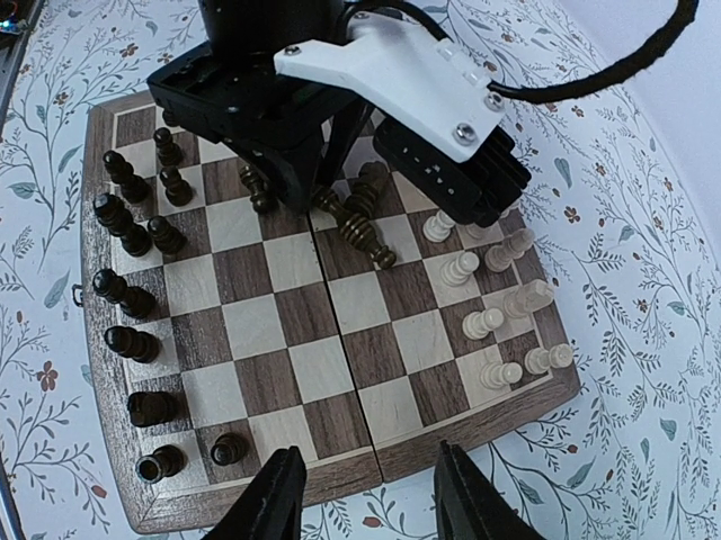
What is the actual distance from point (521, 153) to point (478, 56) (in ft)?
0.403

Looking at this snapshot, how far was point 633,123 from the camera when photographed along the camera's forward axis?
367mm

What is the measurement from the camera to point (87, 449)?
0.175m

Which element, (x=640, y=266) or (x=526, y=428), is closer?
(x=526, y=428)

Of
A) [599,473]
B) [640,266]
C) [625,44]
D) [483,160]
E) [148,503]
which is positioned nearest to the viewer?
[483,160]

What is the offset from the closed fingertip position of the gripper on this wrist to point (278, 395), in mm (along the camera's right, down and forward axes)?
(-44, 13, 93)

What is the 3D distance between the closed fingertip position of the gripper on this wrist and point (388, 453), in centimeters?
10.4

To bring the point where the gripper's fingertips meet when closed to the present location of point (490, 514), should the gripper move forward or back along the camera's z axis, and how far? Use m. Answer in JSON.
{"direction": "back", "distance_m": 0.034}

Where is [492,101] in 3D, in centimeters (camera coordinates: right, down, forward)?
(4.5, -5.7, 11.9)

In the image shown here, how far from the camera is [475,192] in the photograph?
11.8 cm

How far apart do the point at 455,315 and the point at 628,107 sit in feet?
1.299

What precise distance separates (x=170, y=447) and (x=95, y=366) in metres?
0.062

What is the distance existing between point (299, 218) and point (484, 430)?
162 mm

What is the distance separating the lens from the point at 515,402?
0.207 metres

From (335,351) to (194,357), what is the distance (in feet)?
0.247

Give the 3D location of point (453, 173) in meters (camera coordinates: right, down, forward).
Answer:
(0.029, -0.030, 0.119)

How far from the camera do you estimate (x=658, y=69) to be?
0.352 metres

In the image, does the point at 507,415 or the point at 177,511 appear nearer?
the point at 177,511

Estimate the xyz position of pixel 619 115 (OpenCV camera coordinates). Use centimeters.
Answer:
(30.6, -18.2, 36.3)

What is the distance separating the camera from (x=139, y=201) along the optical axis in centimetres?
20.6

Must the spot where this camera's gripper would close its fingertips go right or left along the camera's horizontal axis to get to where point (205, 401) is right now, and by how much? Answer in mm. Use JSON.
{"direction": "left", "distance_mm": 82}

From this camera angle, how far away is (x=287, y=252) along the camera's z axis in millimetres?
212

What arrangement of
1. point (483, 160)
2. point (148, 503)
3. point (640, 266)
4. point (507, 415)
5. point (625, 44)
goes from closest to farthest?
1. point (483, 160)
2. point (148, 503)
3. point (507, 415)
4. point (640, 266)
5. point (625, 44)

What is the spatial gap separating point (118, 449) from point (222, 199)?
0.155 metres

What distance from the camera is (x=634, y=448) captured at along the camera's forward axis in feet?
0.774

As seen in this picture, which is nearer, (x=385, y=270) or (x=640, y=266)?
(x=385, y=270)

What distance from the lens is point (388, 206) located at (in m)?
0.232
